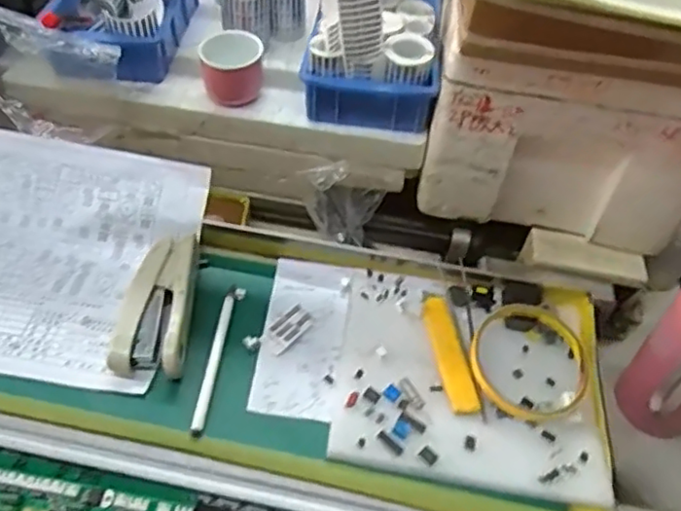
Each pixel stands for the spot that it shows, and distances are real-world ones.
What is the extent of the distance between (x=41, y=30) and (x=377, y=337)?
429 mm

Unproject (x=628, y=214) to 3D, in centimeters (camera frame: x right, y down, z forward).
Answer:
(28.2, -4.3, 61.5)

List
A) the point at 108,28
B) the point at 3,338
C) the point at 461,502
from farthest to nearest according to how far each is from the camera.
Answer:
the point at 108,28
the point at 3,338
the point at 461,502

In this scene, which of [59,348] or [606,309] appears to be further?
[606,309]

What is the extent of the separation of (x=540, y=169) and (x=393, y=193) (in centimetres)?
15.0

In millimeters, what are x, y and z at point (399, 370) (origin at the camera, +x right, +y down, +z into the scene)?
(43, 82, 477)

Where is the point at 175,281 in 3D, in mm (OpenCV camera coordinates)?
(-129, 18, 487)

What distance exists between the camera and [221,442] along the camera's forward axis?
1.454 ft

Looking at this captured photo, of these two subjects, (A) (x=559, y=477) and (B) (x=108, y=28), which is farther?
(B) (x=108, y=28)

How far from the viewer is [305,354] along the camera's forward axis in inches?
19.40

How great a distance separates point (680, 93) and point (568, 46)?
4.07 inches

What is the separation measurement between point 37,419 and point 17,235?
0.17m

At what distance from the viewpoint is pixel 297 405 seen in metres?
0.47

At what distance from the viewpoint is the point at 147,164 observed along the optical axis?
542 millimetres

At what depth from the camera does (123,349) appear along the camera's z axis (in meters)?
0.46

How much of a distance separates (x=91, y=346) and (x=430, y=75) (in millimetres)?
372

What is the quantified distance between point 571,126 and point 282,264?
0.29 m

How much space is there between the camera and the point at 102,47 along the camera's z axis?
58.4cm

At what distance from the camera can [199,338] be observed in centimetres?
49.4

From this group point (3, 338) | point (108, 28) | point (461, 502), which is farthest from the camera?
point (108, 28)

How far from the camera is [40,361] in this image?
0.47 metres

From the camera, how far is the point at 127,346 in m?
0.46

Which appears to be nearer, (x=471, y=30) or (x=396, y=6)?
(x=471, y=30)
